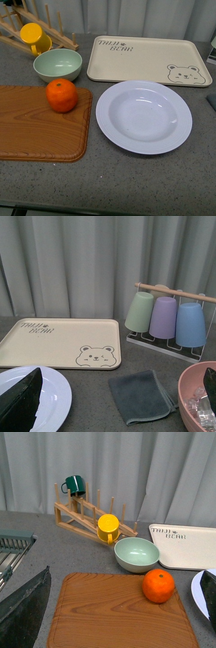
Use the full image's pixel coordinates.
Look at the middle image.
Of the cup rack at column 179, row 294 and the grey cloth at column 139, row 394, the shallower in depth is the grey cloth.
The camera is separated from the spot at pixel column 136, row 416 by 0.403 m.
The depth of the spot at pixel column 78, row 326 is 0.741 m.
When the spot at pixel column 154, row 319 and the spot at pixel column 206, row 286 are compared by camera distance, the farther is the spot at pixel column 206, row 286.
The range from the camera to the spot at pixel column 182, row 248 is 0.717 m.
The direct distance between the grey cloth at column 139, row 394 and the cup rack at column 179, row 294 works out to 0.306 m.
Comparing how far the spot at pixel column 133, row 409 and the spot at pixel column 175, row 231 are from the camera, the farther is the spot at pixel column 175, row 231.
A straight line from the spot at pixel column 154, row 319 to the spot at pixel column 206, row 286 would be 0.343 m long.
